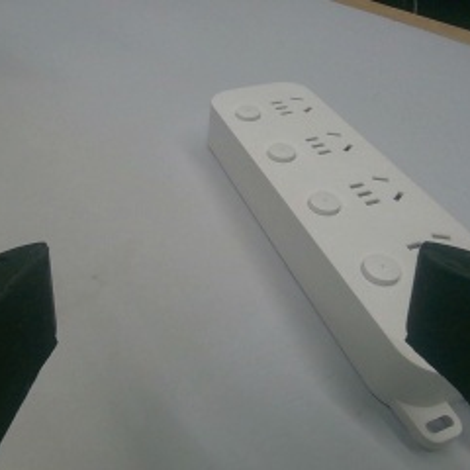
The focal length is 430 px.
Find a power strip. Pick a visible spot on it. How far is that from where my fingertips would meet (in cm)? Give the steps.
Where the fingertips would meet: at (219, 259), depth ~ 11.2 cm
Power strip: at (349, 218), depth ~ 18.8 cm
Ahead = object depth - fingertip depth = 18.8 - 11.2 = 7.6 cm
Right of the fingertips ~ 6.4 cm
Down from the fingertips ~ -1.4 cm
Straight-line distance = sqrt(ahead**2 + right**2 + down**2) = sqrt(7.6**2 + 6.4**2 + (-1.4)**2) = 10.0 cm
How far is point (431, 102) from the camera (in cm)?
32.7
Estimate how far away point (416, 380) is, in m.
0.143
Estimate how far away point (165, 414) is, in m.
0.159
